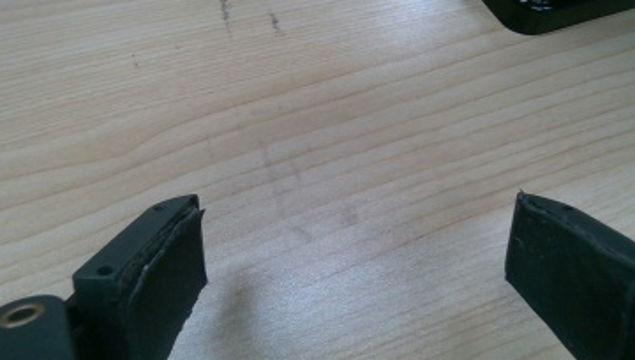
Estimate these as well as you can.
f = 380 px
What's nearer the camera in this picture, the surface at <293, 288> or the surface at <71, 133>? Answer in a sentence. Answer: Checking the surface at <293, 288> against the surface at <71, 133>, the one with less depth is the surface at <293, 288>.
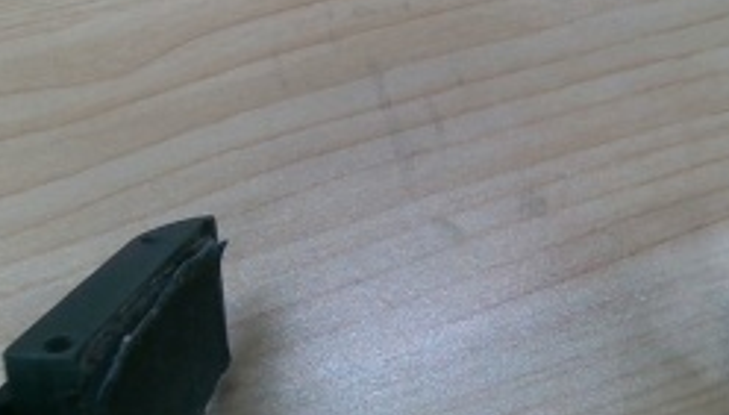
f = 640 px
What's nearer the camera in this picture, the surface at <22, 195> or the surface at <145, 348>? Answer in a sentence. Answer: Checking the surface at <22, 195> against the surface at <145, 348>, the one with less depth is the surface at <145, 348>.
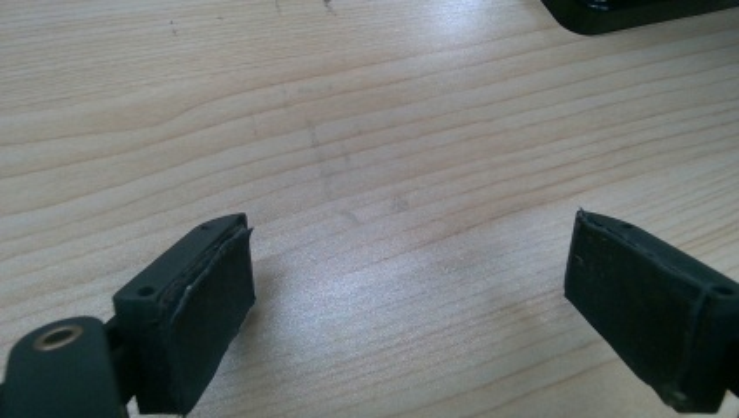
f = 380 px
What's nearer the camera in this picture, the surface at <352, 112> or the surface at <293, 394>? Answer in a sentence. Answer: Checking the surface at <352, 112> against the surface at <293, 394>, the one with less depth is the surface at <293, 394>.
